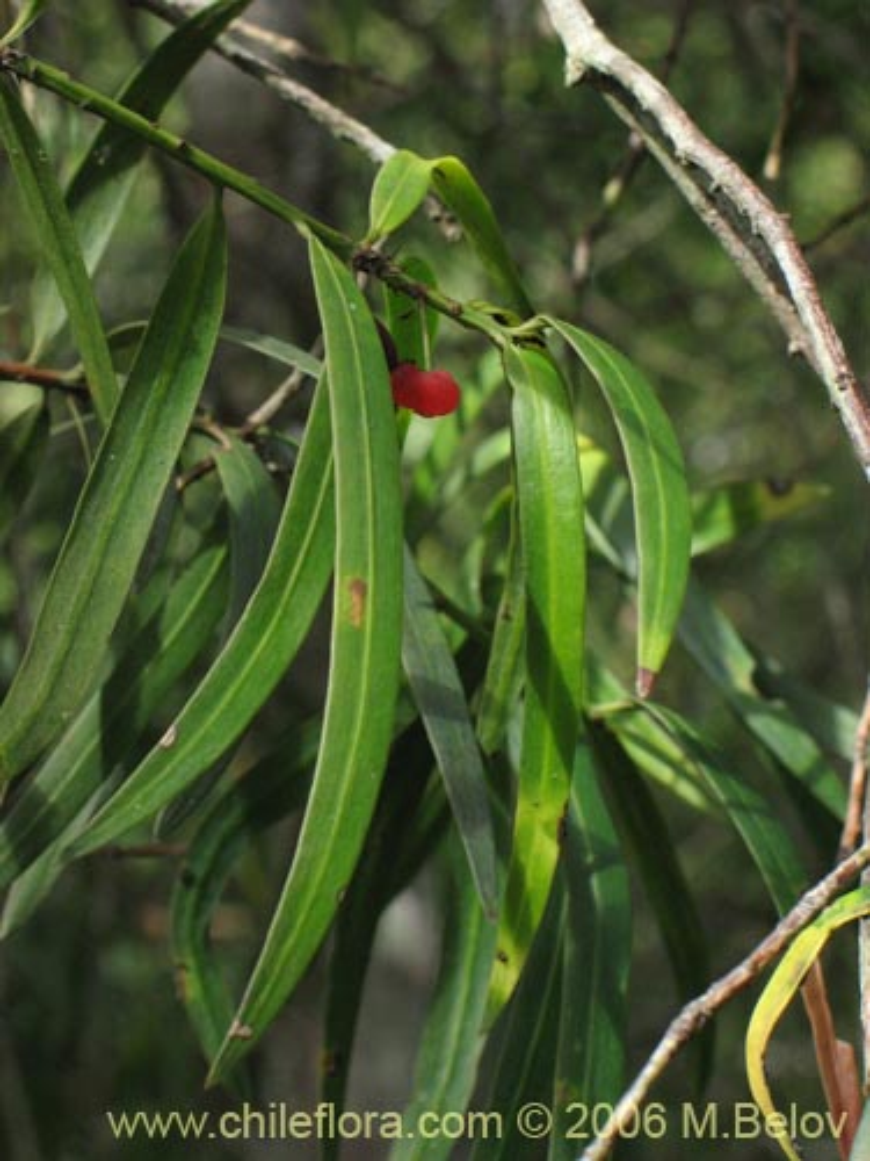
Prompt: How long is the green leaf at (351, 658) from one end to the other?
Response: 93 millimeters

